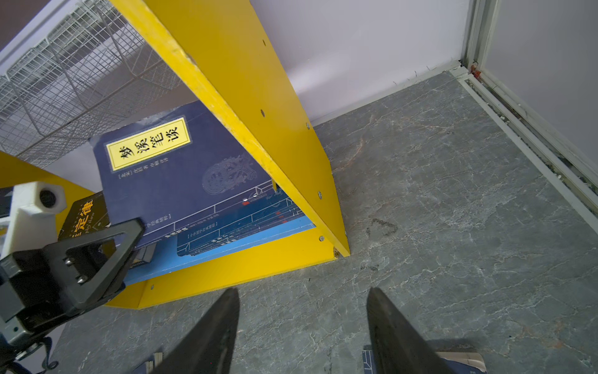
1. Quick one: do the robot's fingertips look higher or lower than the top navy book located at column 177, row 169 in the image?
Lower.
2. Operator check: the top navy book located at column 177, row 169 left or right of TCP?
Left.
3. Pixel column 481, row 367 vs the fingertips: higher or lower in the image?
Lower.
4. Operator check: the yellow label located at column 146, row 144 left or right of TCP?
Left.
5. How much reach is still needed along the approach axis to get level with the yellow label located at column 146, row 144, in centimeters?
17.3 cm.
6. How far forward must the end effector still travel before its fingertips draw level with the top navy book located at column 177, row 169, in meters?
0.154 m.
